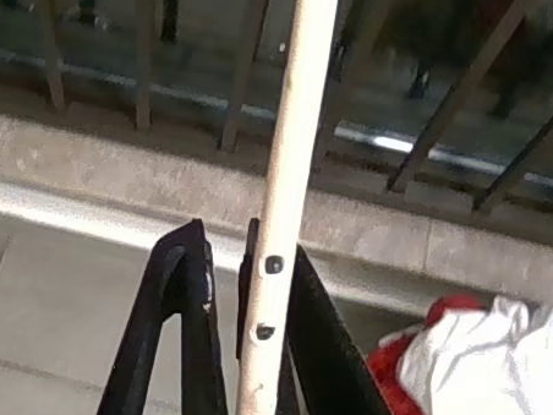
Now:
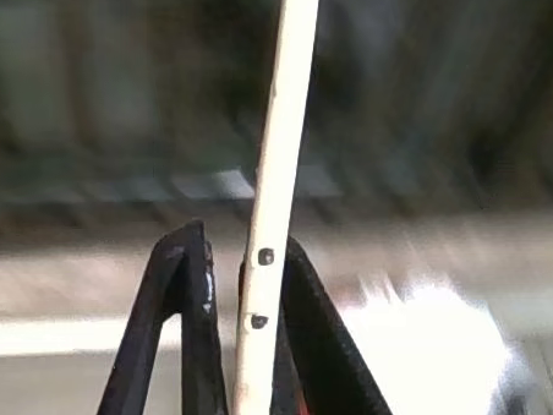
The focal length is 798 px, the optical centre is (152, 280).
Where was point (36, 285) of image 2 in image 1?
[156, 183]
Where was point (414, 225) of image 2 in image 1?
out of view
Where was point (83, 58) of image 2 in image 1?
out of view
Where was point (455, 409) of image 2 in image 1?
out of view
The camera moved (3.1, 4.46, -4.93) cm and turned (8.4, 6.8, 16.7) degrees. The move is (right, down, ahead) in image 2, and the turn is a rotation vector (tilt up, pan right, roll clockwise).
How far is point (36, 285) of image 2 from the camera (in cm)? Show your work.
Match in image 1: (156, 183)
Lens distortion: small
With the camera's turn undone = (156, 183) rotated by (-8.4, -6.8, -16.7) degrees = (51, 315)
Shift in y = 315 - 285 = 30 px
Pixels from centre = 315 - 280 = 35 px
Depth = (focal length × move down - pixels from centre × move ahead) / shift = (798 × 4.46 - 35 × (-4.93)) / 30 = (3559.08 - (-172.55)) / 30 = 3731.63 / 30 = 124.4 cm
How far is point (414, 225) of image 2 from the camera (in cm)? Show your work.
Match in image 1: out of view, so can't triangulate
Depth by eye ≈ 125.6 cm
